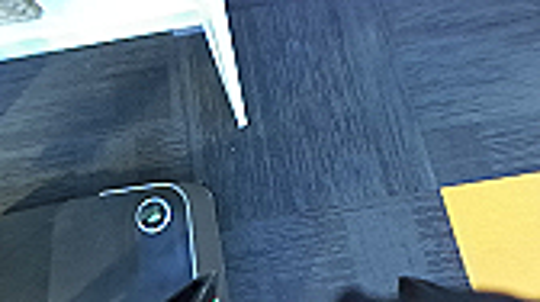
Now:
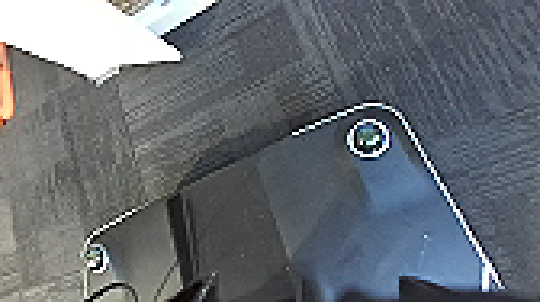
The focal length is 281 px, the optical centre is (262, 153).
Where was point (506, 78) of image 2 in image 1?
[311, 182]
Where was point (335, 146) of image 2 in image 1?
[129, 215]
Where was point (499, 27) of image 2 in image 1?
[316, 141]
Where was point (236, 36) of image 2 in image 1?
[117, 78]
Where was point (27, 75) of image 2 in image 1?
out of view
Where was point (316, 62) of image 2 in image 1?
[179, 125]
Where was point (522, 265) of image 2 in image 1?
out of view
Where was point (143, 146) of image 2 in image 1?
out of view
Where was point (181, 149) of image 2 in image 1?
[21, 172]
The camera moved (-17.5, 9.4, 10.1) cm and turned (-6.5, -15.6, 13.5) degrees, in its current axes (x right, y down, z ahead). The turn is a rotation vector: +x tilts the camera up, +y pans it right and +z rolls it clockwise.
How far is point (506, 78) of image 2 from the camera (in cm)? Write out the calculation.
Match in image 1: (311, 182)
Lens distortion: small
Corrected for the turn = (311, 182) rotated by (6.5, 15.6, -13.5) degrees = (397, 128)
Shift in x = 397 − 506 = -109 px
Pixels from centre = 397 − 262 = 135 px
Depth = (focal length × move right − pixels from centre × move ahead) ÷ shift = (281 × (-17.5) − 135 × 10.1) ÷ (-109) = (-4917.5 − 1363.5) ÷ (-109) = -6281 ÷ (-109) = 57.6 cm
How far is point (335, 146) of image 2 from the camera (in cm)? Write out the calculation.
Match in image 1: (129, 215)
Lens distortion: small
Corrected for the turn = (129, 215) rotated by (6.5, 15.6, -13.5) degrees = (227, 197)
Shift in x = 227 − 335 = -108 px
Pixels from centre = 227 − 262 = -35 px
Depth = (focal length × move right − pixels from centre × move ahead) ÷ shift = (281 × (-17.5) − (-35) × 10.1) ÷ (-108) = (-4917.5 − (-353.5)) ÷ (-108) = -4564 ÷ (-108) = 42.3 cm
